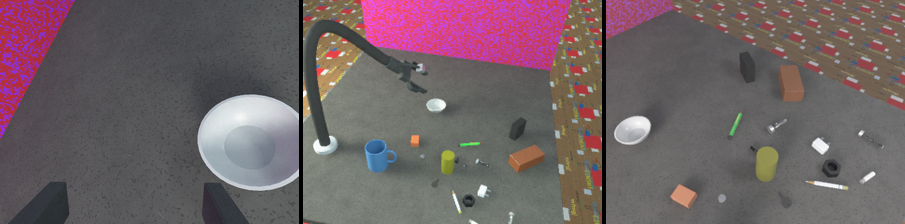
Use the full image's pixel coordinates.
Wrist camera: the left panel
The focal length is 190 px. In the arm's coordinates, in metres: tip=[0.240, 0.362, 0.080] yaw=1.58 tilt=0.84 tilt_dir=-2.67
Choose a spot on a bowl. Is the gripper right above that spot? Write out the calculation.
Bowl: at (251, 142)
Where the gripper would land if lowered straight down: (182, 206)
Offset right in the picture ~ 0.079 m
Offset up in the picture ~ 0.057 m
Picture right, in the arm's axes = (cos(yaw), sin(yaw)) = (cos(1.58), sin(1.58)) = (-0.009, 1.000)
Picture up, in the arm's axes = (-sin(yaw), cos(yaw)) = (-1.000, -0.009)
Move = offset right * picture right + offset up * picture up = 0.079 * (-0.009, 1.000) + 0.057 * (-1.000, -0.009) = (-0.058, 0.078) m
Goal = tip + move = (0.240, 0.362) + (-0.058, 0.078) = (0.182, 0.440) m
Distance to move = sqrt((-0.058)**2 + 0.078**2) = 0.097 m
Lined up (within 0.02 m)? 0.097 >= 0.02, so no
